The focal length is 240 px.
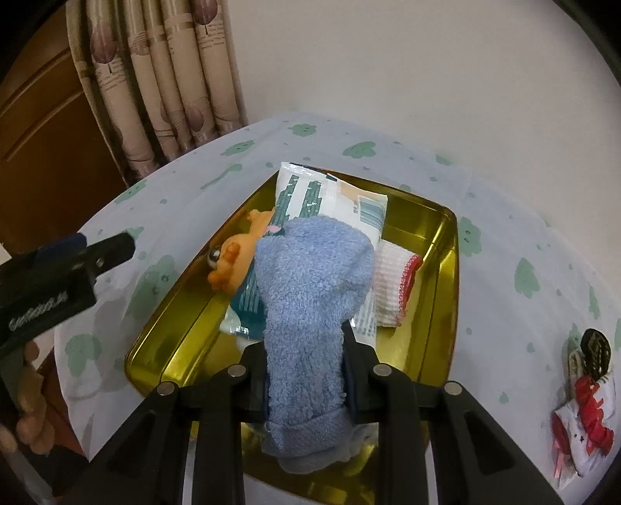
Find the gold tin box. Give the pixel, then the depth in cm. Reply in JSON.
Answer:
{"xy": [446, 272], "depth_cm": 15.9}

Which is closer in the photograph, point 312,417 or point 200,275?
point 312,417

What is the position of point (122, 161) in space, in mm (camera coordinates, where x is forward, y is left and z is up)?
(473, 521, 285)

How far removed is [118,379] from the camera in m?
0.14

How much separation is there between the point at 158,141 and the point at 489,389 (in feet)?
2.65

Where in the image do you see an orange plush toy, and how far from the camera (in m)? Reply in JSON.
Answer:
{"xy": [233, 264], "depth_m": 0.152}

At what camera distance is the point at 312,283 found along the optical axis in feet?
0.29

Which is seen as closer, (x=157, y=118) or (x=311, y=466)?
(x=311, y=466)

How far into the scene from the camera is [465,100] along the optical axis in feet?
0.75

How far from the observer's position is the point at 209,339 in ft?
0.54

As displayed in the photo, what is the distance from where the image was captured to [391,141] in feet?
1.15

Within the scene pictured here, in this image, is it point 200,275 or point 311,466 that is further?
point 200,275

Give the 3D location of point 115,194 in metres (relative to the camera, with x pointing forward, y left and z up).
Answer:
(0.490, 0.541, 0.193)

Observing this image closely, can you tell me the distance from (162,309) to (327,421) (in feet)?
0.42

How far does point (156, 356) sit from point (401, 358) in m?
0.17

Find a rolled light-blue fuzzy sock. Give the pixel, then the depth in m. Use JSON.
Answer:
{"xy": [311, 288], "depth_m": 0.088}

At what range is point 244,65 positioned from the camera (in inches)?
18.47

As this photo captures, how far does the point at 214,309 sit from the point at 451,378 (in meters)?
0.19

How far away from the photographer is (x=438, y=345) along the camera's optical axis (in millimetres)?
129

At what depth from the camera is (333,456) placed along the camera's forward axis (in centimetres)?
6.3
